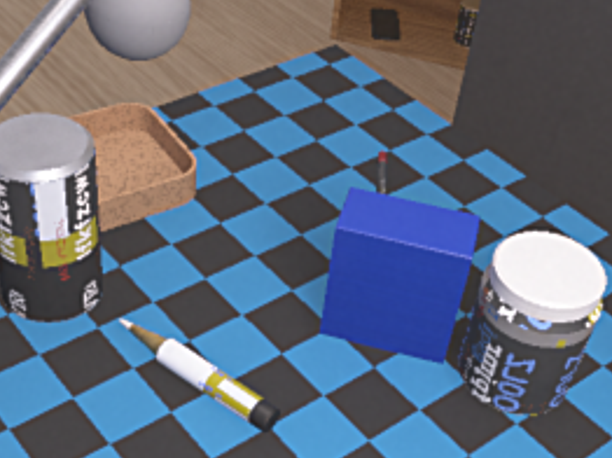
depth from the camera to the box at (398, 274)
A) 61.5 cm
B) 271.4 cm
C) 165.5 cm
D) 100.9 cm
A
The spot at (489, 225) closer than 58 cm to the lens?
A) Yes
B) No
B
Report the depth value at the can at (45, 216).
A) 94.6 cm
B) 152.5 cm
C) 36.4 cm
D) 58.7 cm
D
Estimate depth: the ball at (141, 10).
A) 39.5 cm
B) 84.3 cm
A
